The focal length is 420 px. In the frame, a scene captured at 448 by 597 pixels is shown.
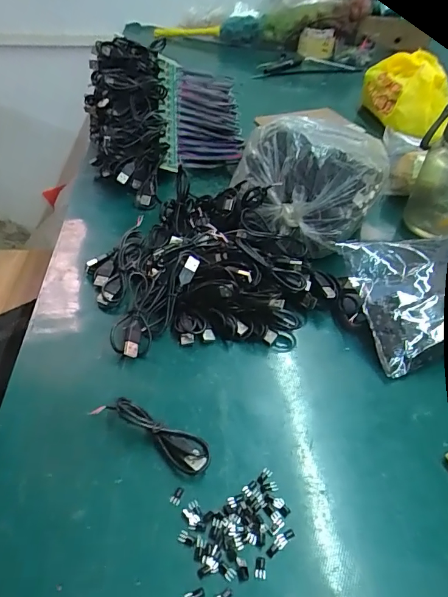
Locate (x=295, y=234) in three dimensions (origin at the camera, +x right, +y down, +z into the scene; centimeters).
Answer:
(8.0, -7.2, 47.5)

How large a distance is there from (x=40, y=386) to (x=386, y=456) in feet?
0.942

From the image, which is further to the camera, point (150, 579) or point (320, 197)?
point (320, 197)

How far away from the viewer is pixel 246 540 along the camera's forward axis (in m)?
0.283

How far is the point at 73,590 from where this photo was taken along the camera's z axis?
0.257 meters

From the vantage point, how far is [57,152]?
1307mm

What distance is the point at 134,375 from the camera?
375 millimetres

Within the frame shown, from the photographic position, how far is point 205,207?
516mm

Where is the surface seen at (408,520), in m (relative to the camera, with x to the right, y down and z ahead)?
(0.131, 0.158, 0.303)

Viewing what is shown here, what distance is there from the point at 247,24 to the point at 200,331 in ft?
2.951

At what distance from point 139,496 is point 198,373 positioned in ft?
0.379

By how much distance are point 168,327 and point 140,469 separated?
0.137 metres

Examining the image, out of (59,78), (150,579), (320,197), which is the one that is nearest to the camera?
(150,579)

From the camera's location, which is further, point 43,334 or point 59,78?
point 59,78

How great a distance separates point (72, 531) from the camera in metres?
0.279

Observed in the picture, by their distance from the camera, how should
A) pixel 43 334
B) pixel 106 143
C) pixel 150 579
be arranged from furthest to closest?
pixel 106 143 → pixel 43 334 → pixel 150 579

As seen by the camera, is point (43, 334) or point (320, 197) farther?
point (320, 197)

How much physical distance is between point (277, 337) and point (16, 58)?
1044 millimetres

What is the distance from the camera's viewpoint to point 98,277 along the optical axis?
0.443 metres

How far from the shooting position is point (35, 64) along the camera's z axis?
40.32 inches

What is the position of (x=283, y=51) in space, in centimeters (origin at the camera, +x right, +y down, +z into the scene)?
(13.6, -56.4, 97.1)

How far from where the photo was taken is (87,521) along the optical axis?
284mm

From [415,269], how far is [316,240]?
110 millimetres
